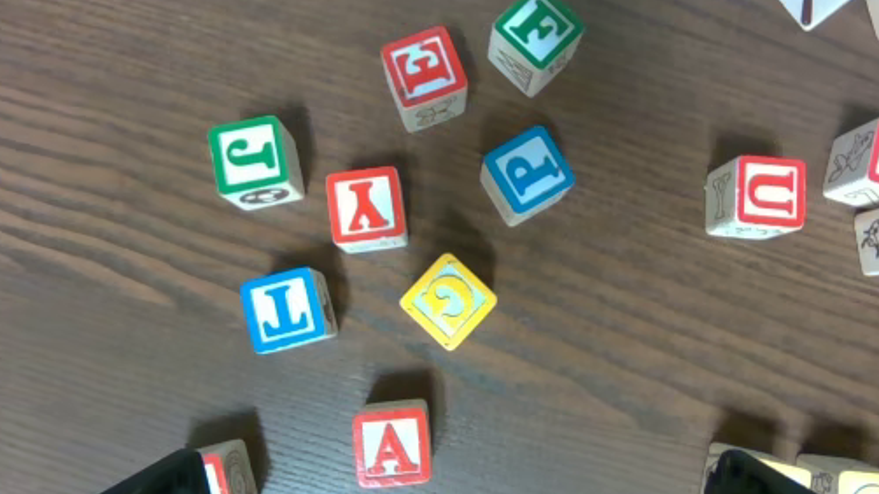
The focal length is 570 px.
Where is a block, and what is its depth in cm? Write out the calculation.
Location: (447, 302)
Opposite edges: (423, 328), (474, 275)
Size in the image = √((474 - 423)² + (328 - 275)²) = 74 px
Physical size ≈ 3.0 cm
Distance = focal length × physical size / size in the image = 570 × 3.0 / 74 = 23.1 cm
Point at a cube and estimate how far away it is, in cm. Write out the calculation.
Location: (526, 170)
Opposite edges: (491, 197), (561, 154)
Size in the image = √((561 - 491)² + (197 - 154)²) = 82 px
Physical size ≈ 3.5 cm
Distance = focal length × physical size / size in the image = 570 × 3.5 / 82 = 24.3 cm
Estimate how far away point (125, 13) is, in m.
0.273
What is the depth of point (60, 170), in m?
0.266
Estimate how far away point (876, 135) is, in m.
0.245
